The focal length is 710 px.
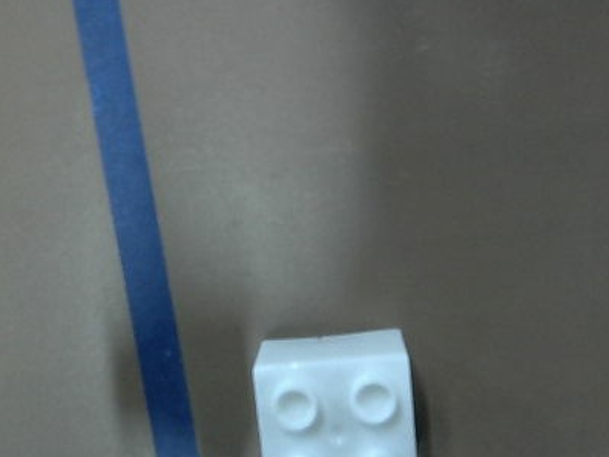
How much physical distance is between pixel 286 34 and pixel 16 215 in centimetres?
7.7

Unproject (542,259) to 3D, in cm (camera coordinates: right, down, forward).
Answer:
(5.7, 0.7, 16.6)

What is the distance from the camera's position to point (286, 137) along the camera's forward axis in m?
0.17

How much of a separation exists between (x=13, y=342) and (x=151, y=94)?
6.9 cm

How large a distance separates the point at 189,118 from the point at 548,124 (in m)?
0.08

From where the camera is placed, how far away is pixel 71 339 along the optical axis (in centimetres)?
17.6

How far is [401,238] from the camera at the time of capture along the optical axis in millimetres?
168

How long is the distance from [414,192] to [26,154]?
91 mm

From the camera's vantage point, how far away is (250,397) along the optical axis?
0.18 meters

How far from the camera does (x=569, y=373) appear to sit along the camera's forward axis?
0.17m

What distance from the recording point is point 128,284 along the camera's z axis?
174 mm

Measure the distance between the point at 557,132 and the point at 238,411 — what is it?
102 mm

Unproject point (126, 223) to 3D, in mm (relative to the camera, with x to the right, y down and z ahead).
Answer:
(-42, -1, 172)

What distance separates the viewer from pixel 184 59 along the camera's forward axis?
16.6 cm

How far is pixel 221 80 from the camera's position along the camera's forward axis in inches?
6.53

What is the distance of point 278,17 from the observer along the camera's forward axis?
0.16 meters

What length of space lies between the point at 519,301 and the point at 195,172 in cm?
8.3

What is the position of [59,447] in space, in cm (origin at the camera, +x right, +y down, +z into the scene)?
(-6.1, 5.5, 18.0)
